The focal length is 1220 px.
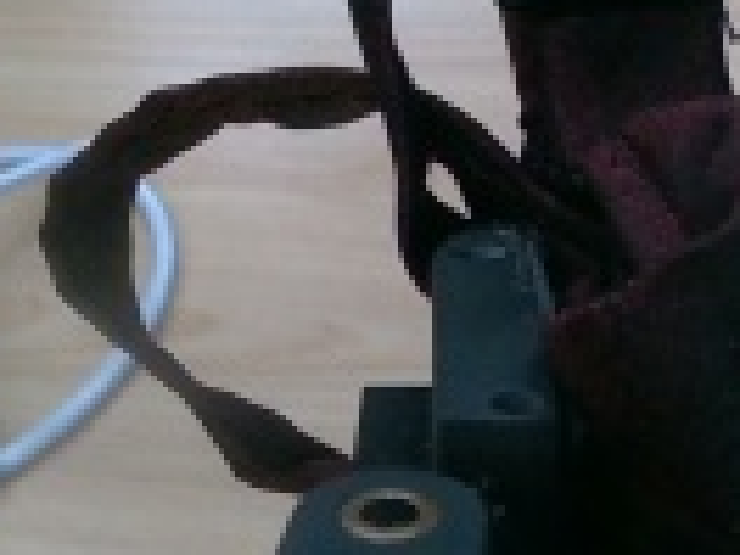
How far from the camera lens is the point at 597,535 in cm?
8.5

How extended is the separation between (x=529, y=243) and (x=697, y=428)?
0.085 feet

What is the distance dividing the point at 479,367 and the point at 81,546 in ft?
0.68

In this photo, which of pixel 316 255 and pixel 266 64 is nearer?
pixel 316 255

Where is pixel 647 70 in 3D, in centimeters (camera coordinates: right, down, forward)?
(2.0, -1.5, 8.8)

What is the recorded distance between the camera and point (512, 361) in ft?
0.28

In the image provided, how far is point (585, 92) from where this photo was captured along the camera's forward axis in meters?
0.09

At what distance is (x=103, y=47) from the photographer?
1.372 ft

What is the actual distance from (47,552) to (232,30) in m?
0.20

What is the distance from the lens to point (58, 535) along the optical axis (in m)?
0.27

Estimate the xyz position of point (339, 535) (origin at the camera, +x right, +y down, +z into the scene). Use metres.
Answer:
(-0.002, 0.015, 0.071)

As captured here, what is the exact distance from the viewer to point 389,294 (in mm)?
305

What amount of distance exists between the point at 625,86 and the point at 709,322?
23 millimetres

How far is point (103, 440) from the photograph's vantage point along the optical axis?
29.2 cm

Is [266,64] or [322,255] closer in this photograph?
[322,255]

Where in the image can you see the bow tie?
[636,14]

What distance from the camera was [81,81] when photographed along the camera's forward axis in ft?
1.33
